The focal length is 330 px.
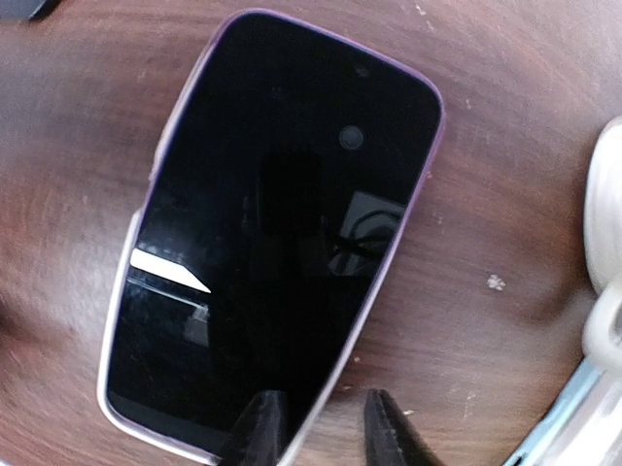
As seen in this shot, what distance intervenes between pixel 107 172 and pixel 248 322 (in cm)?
7.0

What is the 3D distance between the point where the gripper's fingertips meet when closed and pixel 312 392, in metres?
0.007

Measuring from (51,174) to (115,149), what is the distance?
3.0cm

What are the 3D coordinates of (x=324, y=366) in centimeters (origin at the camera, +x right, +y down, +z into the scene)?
(0.3, 4.2, 9.8)

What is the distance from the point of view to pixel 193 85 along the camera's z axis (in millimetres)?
83

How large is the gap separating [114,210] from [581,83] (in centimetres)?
21.6

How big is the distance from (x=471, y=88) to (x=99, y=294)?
15.8cm

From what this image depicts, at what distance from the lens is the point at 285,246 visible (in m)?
0.091

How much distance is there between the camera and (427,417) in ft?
0.394

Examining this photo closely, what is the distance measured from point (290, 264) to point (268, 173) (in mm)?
26

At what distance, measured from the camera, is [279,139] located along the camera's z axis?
0.286 ft

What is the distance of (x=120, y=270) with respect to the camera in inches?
3.90

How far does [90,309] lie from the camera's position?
3.88 inches

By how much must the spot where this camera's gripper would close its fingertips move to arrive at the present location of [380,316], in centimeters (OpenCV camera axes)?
(2.1, -2.4, 2.0)

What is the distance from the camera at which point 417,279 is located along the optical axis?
113 millimetres

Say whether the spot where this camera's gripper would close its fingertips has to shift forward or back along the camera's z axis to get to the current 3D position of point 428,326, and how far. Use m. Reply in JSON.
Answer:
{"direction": "forward", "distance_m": 0.024}

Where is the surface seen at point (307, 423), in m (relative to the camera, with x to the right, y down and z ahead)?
(-0.003, 0.066, 0.100)

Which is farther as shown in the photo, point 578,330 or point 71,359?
point 578,330

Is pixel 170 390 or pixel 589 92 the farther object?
pixel 589 92

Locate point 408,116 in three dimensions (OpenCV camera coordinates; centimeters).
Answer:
(2.7, -3.4, 9.0)

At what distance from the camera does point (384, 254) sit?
0.095 meters

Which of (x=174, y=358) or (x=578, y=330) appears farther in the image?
(x=578, y=330)

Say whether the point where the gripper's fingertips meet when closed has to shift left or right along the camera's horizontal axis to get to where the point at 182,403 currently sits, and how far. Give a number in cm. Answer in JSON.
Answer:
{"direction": "left", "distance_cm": 4.6}

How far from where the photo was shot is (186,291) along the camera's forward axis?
90mm

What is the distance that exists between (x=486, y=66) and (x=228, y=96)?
0.101 m
